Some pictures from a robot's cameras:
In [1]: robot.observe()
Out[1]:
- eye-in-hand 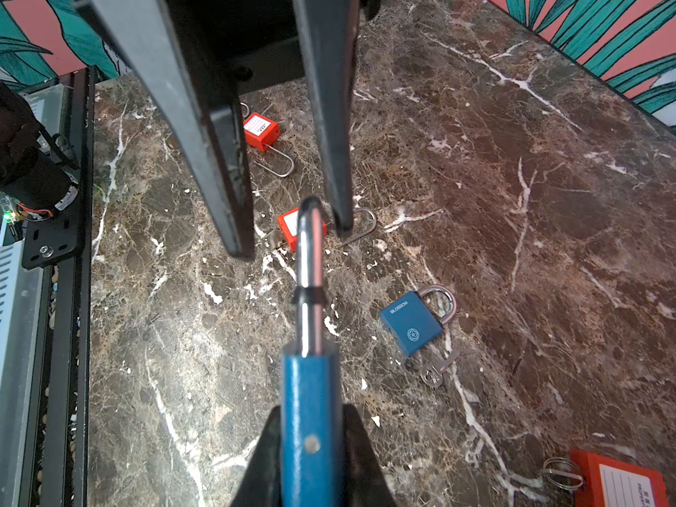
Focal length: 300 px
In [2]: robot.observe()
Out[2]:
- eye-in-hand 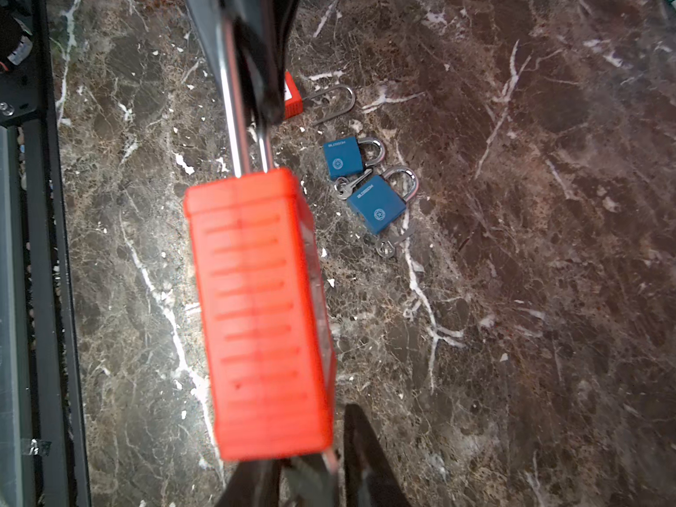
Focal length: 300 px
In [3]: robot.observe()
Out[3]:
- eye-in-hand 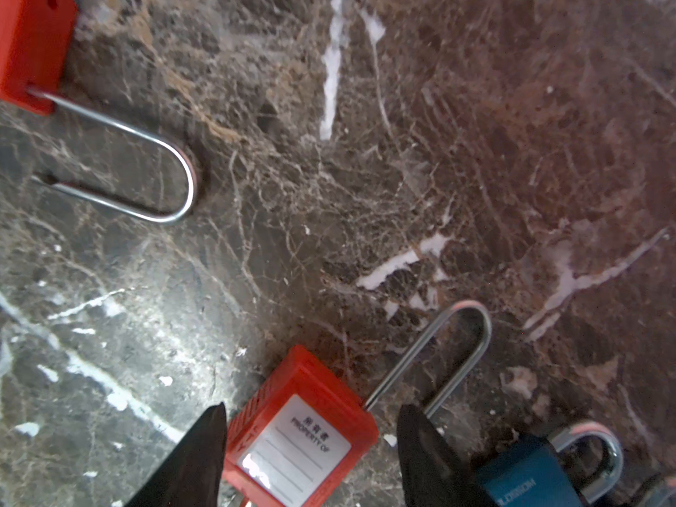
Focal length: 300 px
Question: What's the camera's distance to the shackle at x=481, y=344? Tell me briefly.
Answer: About 122 mm from the camera.

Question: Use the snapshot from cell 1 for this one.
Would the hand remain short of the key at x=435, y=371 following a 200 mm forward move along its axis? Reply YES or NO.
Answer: NO

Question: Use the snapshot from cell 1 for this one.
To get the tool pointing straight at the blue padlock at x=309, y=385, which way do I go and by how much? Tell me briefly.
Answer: I'd say 1 mm to the right and 39 mm up.

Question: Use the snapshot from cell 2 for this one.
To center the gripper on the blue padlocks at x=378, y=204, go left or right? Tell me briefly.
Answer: Hmm, right.

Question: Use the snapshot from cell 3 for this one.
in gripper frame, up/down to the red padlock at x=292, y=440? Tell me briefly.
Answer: Move 12 mm down.

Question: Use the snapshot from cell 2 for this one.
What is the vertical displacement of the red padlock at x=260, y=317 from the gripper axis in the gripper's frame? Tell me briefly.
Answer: A correction of 54 mm up.

